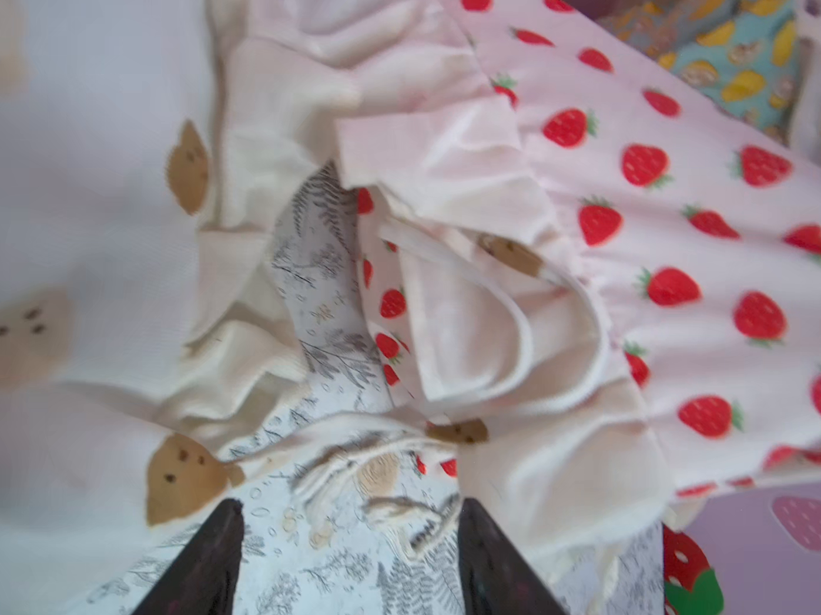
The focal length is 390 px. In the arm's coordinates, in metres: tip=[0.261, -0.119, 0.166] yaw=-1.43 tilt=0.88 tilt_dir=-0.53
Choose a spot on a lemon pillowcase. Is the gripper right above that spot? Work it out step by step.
Lemon pillowcase: pixel (726, 39)
Where the gripper would land: (203, 435)
Offset right in the image ≈ 0.242 m
Offset up in the image ≈ 0.212 m
Image right, in the arm's axes = (cos(yaw), sin(yaw)) = (cos(-1.43), sin(-1.43)) = (0.140, -0.990)
Image up, in the arm's axes = (-sin(yaw), cos(yaw)) = (0.990, 0.140)
Move = offset right * image right + offset up * image up = 0.242 * (0.140, -0.990) + 0.212 * (0.990, 0.140) = (0.244, -0.210) m
Target = tip + move = (0.261, -0.119) + (0.244, -0.210) = (0.505, -0.329) m
Length of the move = sqrt(0.244^2 + (-0.210)^2) = 0.322 m
Lined up (within 0.02 m)? 0.322 >= 0.02, so no
